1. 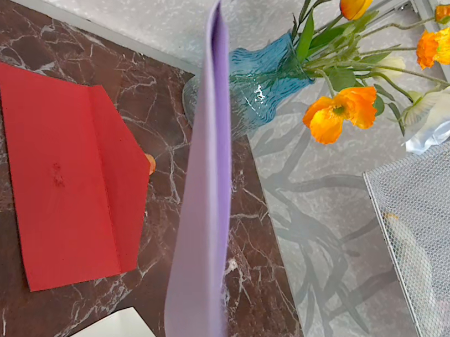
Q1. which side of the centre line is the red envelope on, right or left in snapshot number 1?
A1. left

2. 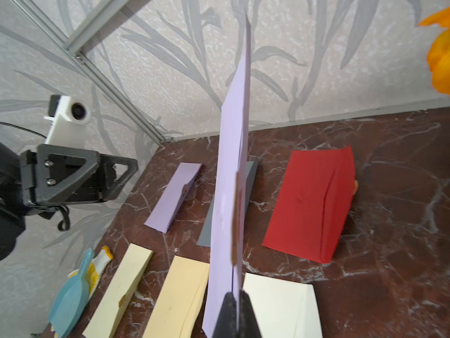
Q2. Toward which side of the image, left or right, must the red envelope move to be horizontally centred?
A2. left

